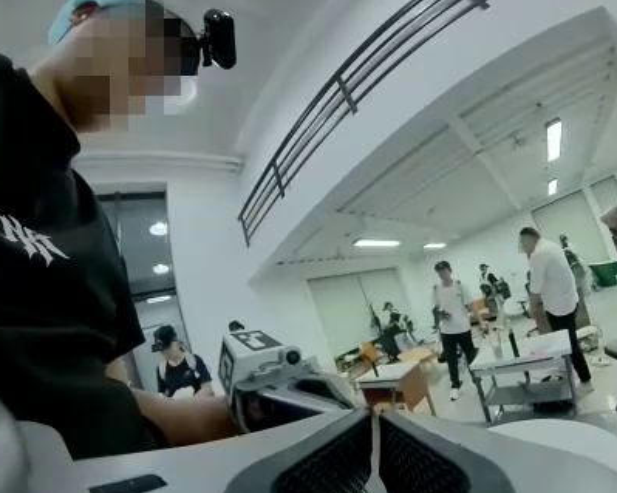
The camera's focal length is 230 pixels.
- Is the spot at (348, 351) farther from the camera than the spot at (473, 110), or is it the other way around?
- The spot at (348, 351) is more distant.
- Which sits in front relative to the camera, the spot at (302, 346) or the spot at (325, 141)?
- Should be the spot at (325, 141).
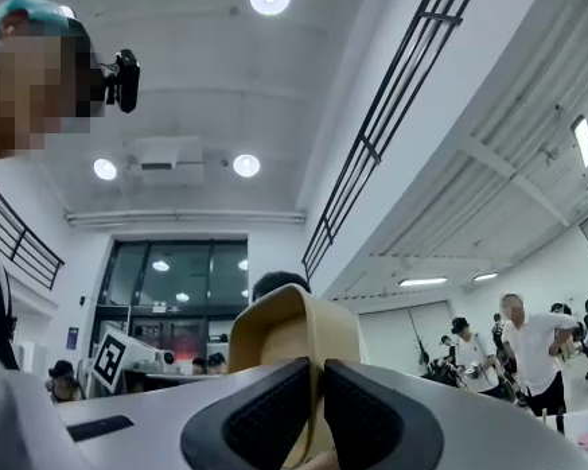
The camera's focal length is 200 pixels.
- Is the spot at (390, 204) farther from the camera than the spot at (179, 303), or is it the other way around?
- The spot at (179, 303) is more distant.
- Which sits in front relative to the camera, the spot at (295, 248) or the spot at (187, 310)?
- Should be the spot at (187, 310).
